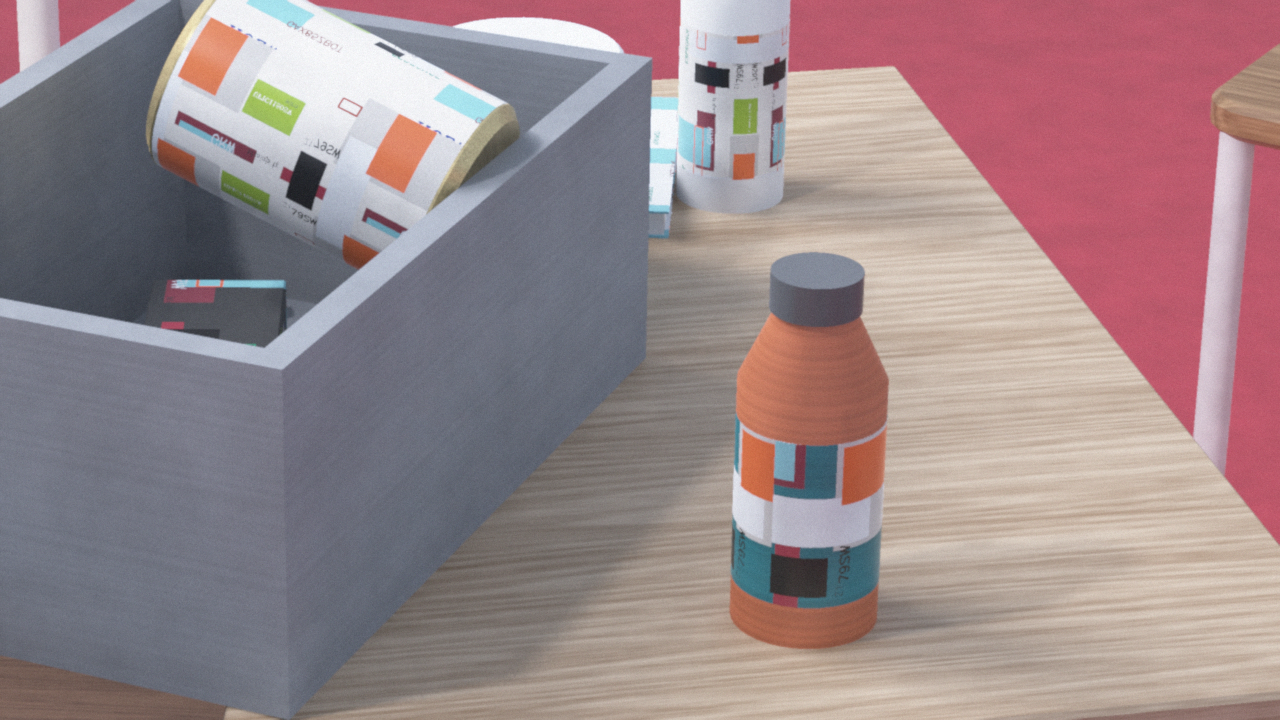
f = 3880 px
[request] Please report the distance between the lens and the can at (318, 124). Give it in feet. A rough figure will do. Digits only.
[reply] 4
[request] Please report the distance between the lens and the point at (587, 213). Give it in feet. A rough figure will do. Digits only.
[reply] 5
[request] Please report the distance between the lens and the point at (451, 423). Give it in feet. A rough figure will do. Digits only.
[reply] 4
[request] Please report the distance between the lens and the bottle at (809, 462). Give it in feet. A rough figure will do. Digits only.
[reply] 4
[request] Please report the distance between the lens and the point at (149, 123). Give it in feet. A rough figure will do. Digits only.
[reply] 4
